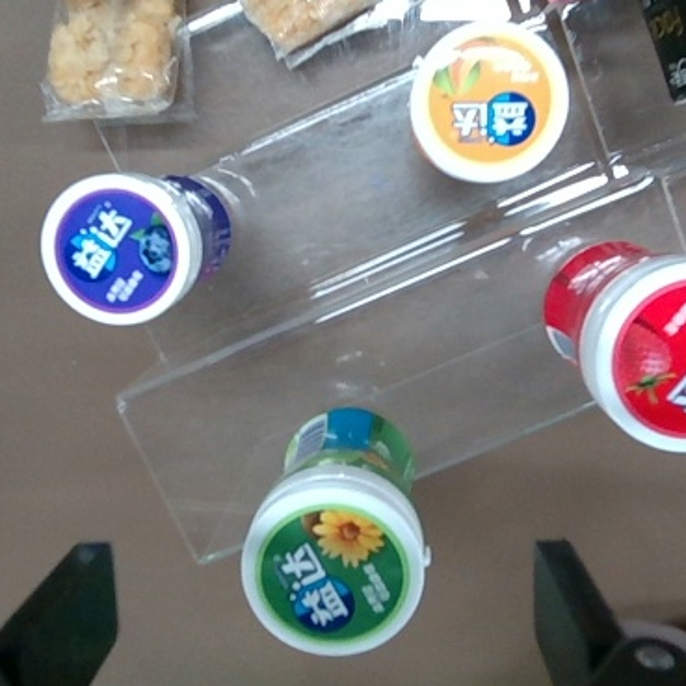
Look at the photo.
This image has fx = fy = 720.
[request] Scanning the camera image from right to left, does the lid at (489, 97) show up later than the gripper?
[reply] no
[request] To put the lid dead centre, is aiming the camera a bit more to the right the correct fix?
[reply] yes
